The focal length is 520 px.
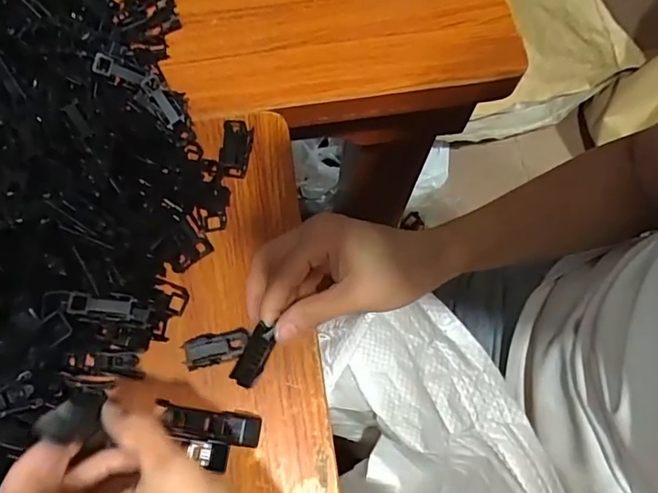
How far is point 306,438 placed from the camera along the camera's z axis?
1.102ft

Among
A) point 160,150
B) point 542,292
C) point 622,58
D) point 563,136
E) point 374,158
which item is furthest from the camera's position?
point 563,136

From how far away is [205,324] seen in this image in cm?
35.7

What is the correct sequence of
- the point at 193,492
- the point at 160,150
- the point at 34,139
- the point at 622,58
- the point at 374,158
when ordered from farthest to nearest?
the point at 622,58
the point at 374,158
the point at 160,150
the point at 34,139
the point at 193,492

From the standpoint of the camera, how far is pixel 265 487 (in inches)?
12.81

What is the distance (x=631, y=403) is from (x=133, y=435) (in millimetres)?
255

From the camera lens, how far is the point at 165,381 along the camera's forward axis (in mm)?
344

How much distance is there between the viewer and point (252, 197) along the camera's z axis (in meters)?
0.386

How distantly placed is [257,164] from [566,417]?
27.3 cm

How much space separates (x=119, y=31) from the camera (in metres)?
0.408

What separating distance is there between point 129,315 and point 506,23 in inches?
14.85

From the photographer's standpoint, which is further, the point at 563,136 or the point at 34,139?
the point at 563,136

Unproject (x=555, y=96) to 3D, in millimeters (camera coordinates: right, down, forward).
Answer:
(437, -293, 1055)

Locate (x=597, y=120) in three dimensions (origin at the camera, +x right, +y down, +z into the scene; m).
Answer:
(0.486, -0.228, 0.992)

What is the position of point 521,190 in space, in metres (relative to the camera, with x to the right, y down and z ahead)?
(0.138, -0.040, 0.389)

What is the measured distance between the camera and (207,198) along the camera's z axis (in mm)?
377

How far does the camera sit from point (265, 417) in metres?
0.340

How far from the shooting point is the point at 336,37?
43.6cm

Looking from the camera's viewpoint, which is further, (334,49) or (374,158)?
(374,158)

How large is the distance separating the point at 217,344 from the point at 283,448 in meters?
0.078

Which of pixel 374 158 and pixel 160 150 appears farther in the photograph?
pixel 374 158

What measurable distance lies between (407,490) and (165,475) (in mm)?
376

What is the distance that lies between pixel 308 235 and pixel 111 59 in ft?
0.671
